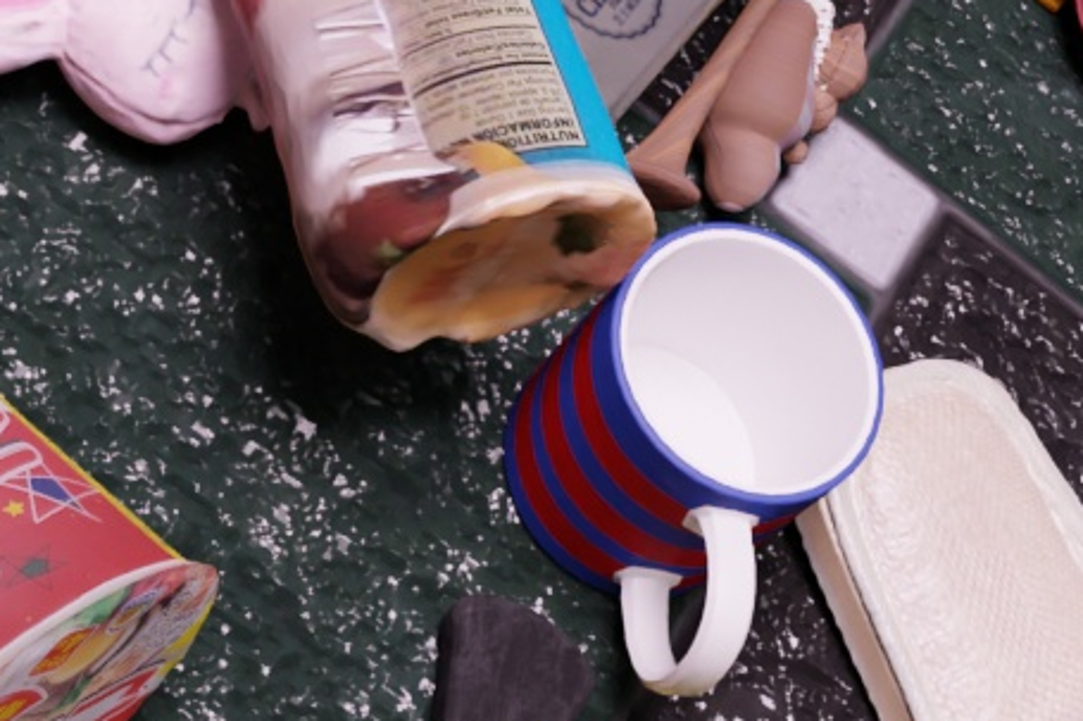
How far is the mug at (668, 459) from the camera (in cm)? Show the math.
Opposite edges: (862, 309), (632, 667)
Physical size ≈ 10.8 cm
Apparent size = sqrt((862 - 632)^2 + (667 - 309)^2) = 426 px
Focal length ≈ 2180 px
Distance from the camera = focal length * physical size / apparent size = 2180 * 10.8 / 426 = 55.3 cm
